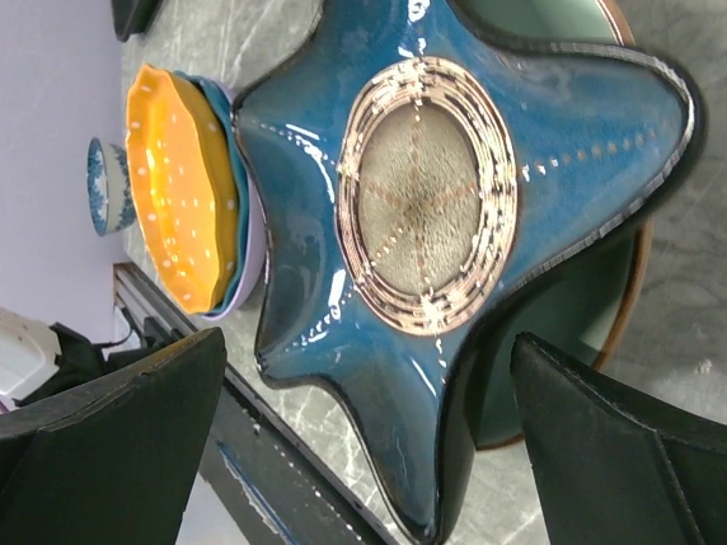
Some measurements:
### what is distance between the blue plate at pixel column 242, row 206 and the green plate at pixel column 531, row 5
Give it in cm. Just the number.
24.4

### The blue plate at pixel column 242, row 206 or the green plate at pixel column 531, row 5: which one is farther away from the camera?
blue plate

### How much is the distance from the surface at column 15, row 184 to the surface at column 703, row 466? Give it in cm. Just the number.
84.3

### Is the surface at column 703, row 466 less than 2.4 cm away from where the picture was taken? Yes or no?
No

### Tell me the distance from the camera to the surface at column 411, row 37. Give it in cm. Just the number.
18.1

